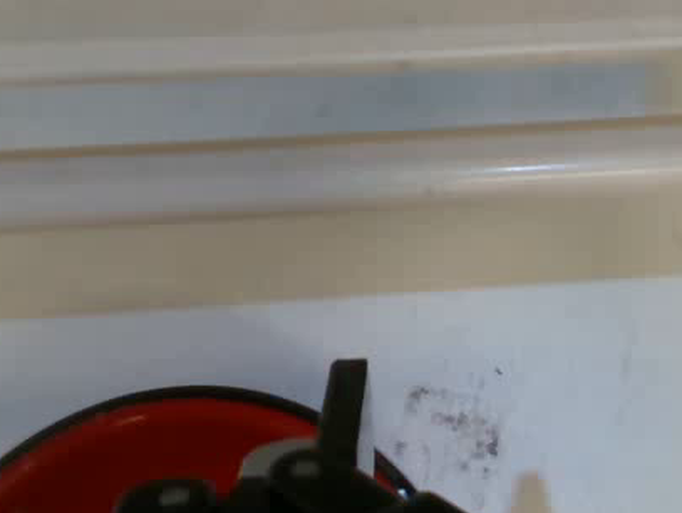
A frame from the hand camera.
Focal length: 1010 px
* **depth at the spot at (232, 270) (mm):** 374
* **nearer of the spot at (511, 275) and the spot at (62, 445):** spot at (62, 445)
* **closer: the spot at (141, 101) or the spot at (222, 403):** spot at (222, 403)
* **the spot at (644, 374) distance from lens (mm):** 362
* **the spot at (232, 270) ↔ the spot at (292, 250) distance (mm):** 23
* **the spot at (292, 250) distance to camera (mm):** 375
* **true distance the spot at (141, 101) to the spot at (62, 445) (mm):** 140
